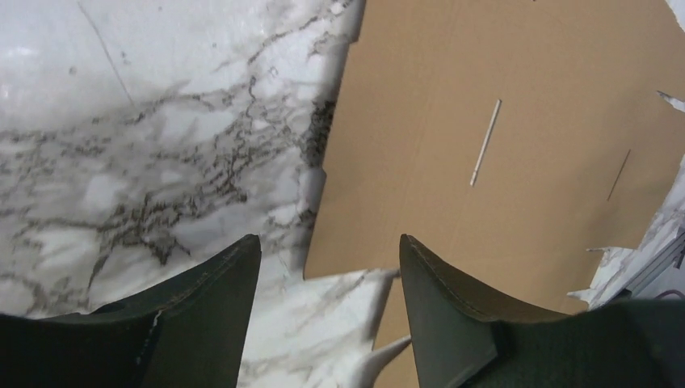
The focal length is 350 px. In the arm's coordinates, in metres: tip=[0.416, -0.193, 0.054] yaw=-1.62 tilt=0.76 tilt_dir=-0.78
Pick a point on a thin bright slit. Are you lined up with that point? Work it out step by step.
Thin bright slit: at (497, 104)
Where the gripper would land, going straight down: (295, 217)
Gap right in the image ≈ 0.147 m
Gap up in the image ≈ 0.050 m
Image right, in the arm's axes = (cos(yaw), sin(yaw)) = (cos(-1.62), sin(-1.62)) = (-0.049, -0.999)
Image up, in the arm's axes = (-sin(yaw), cos(yaw)) = (0.999, -0.049)
Move = gap right × image right + gap up × image up = 0.147 × (-0.049, -0.999) + 0.050 × (0.999, -0.049) = (0.043, -0.149) m
New position = tip + move = (0.416, -0.193) + (0.043, -0.149) = (0.459, -0.342) m
Length of the move = √(0.043² + (-0.149)²) = 0.155 m
Lined up (within 0.02 m)? 0.155 ≥ 0.02, so no
